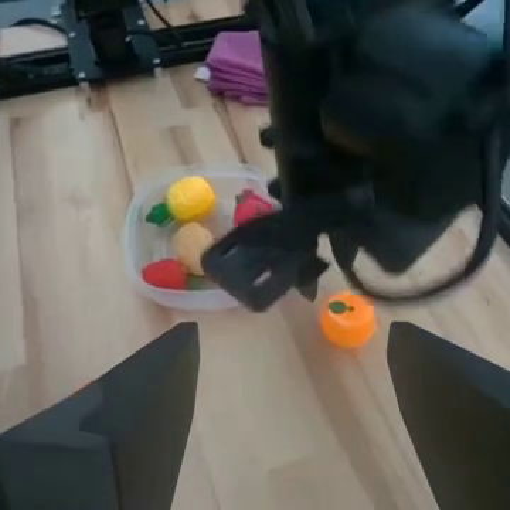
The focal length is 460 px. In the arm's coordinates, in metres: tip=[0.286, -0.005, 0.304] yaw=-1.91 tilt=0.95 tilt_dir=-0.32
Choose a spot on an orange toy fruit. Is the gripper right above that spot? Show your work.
Orange toy fruit: at (347, 316)
Going straight down, the gripper lands at: (276, 500)
Gap right in the image ≈ 0.067 m
Gap up in the image ≈ 0.146 m
Image right, in the arm's axes = (cos(yaw), sin(yaw)) = (cos(-1.91), sin(-1.91)) = (-0.333, -0.943)
Image up, in the arm's axes = (-sin(yaw), cos(yaw)) = (0.943, -0.333)
Move = gap right × image right + gap up × image up = 0.067 × (-0.333, -0.943) + 0.146 × (0.943, -0.333) = (0.115, -0.112) m
Target = tip + move = (0.286, -0.005) + (0.115, -0.112) = (0.401, -0.117) m
Length of the move = √(0.115² + (-0.112)²) = 0.161 m
Lined up (within 0.02 m)? 0.161 ≥ 0.02, so no
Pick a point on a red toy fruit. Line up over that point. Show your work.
Red toy fruit: at (165, 275)
Going straight down, the gripper lands at: (276, 500)
Gap right in the image ≈ -0.107 m
Gap up in the image ≈ 0.195 m
Image right, in the arm's axes = (cos(yaw), sin(yaw)) = (cos(-1.91), sin(-1.91)) = (-0.333, -0.943)
Image up, in the arm's axes = (-sin(yaw), cos(yaw)) = (0.943, -0.333)
Move = gap right × image right + gap up × image up = -0.107 × (-0.333, -0.943) + 0.195 × (0.943, -0.333) = (0.220, 0.036) m
Target = tip + move = (0.286, -0.005) + (0.220, 0.036) = (0.506, 0.031) m
Length of the move = √(0.220² + 0.036²) = 0.223 m
Lined up before moving (within 0.02 m)? 0.223 ≥ 0.02, so no
